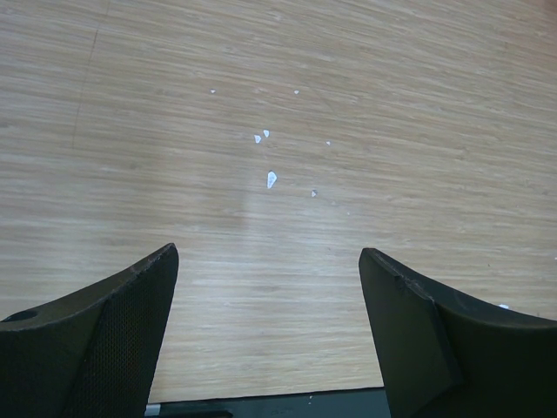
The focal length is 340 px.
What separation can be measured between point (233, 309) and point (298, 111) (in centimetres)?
20.7

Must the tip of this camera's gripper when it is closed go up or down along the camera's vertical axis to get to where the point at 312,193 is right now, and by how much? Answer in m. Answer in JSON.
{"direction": "up", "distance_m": 0.036}

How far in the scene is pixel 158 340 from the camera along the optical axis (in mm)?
124

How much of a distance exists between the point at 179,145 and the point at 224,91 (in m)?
0.065

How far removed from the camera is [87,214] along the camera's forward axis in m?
0.294

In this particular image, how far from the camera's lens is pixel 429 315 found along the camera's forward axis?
0.085 metres

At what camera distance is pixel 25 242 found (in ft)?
0.927

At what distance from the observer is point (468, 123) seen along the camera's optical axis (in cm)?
39.7

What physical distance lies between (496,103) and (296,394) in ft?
1.338

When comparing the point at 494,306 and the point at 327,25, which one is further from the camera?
the point at 327,25

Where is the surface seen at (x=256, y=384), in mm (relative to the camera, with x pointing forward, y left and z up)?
(350, 24, -179)

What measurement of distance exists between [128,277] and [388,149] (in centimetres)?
32.5

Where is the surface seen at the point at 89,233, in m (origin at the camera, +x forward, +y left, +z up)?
(0.295, 0.166, -0.020)

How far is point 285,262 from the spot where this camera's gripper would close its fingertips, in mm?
202

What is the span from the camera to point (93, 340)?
7.9 cm

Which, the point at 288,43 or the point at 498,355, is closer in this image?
the point at 498,355

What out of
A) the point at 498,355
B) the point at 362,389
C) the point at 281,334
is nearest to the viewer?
the point at 498,355

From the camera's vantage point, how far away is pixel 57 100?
0.922ft

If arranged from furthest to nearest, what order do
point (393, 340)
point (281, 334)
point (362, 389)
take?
point (362, 389), point (281, 334), point (393, 340)

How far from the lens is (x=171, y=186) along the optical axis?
0.312 m

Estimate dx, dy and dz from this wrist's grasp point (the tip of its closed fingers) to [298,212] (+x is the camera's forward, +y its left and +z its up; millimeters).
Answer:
(198, -22, 16)

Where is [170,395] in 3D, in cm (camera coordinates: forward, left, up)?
(32.6, 10.5, -17.8)

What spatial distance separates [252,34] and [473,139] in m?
0.280

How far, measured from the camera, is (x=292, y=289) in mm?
353

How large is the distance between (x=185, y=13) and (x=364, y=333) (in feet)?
1.210

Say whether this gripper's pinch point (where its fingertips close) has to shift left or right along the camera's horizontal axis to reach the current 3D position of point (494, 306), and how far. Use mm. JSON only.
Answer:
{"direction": "right", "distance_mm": 55}

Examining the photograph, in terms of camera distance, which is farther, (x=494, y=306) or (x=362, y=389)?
(x=362, y=389)
